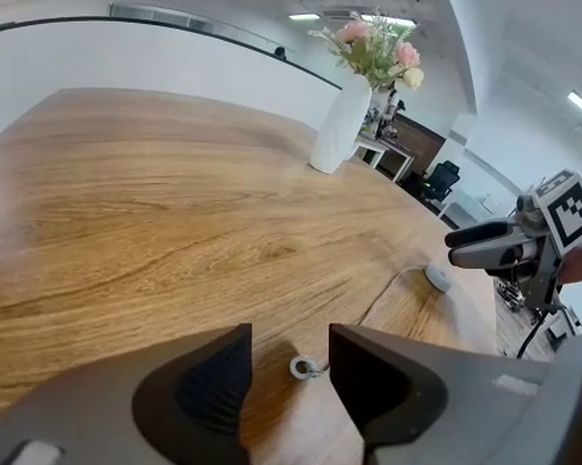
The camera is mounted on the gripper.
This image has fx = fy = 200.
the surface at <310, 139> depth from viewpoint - 64.6 centimeters
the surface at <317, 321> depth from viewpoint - 14.2 centimeters
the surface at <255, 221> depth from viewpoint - 20.3 centimeters
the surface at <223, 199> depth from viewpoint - 21.1 centimeters
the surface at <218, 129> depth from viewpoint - 38.8 centimeters
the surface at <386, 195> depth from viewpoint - 48.7 centimeters
